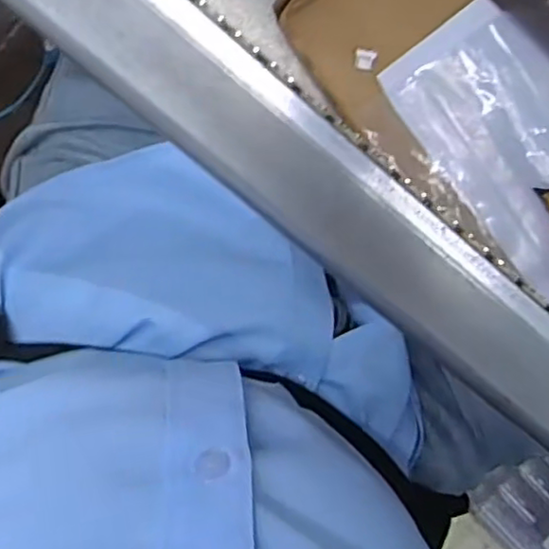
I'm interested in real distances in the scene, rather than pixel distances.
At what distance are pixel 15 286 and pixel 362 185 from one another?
236 millimetres

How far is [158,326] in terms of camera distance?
36.2 cm

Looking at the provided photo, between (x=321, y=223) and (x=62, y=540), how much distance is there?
0.14 meters

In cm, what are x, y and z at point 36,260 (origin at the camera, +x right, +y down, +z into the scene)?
(-13.8, -1.1, 41.1)

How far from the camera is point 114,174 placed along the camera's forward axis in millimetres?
421

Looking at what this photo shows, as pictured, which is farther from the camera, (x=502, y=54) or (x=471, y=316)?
(x=502, y=54)

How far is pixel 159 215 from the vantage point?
0.39m

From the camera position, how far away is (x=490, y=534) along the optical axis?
2.725 ft

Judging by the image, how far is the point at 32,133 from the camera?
0.48 metres

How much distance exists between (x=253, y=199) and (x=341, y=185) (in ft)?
0.12

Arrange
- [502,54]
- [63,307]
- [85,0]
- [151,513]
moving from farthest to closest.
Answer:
[63,307], [502,54], [85,0], [151,513]

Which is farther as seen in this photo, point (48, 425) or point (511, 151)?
point (511, 151)

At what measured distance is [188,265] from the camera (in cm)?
37.1

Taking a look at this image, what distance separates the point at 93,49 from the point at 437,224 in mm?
157

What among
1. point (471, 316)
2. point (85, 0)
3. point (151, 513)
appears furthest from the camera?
point (471, 316)

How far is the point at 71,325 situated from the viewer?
386mm

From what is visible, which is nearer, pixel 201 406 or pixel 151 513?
pixel 151 513

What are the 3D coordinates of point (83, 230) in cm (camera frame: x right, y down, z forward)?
(-11.3, -2.9, 41.1)

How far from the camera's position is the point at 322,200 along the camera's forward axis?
0.877ft

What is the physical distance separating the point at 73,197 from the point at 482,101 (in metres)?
0.26

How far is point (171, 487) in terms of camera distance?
0.23 metres

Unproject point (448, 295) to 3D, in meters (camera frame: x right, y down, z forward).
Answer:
(0.076, 0.009, 0.278)

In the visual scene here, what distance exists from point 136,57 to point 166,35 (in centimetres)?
1.4
